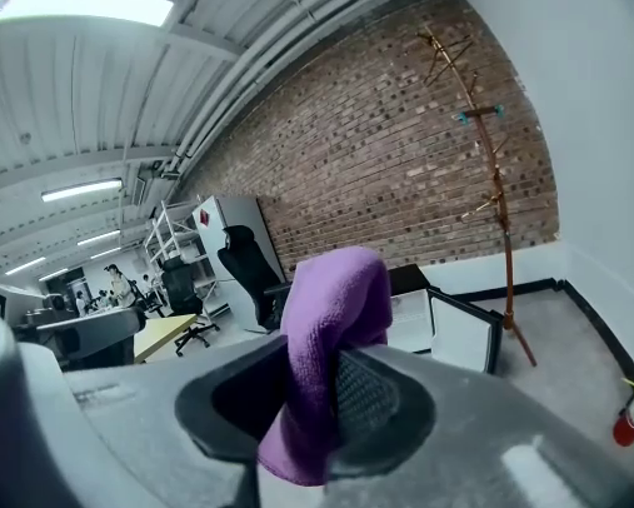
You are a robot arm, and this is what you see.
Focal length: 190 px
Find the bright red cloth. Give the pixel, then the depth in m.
I'd need a view that shows the bright red cloth, and this one doesn't.
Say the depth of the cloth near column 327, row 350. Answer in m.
0.09 meters
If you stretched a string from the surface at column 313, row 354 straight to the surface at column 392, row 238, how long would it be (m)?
1.53 meters
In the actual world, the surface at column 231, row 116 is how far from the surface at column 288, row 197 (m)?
1.29 meters
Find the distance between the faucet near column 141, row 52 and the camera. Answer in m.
I can't see the faucet here.
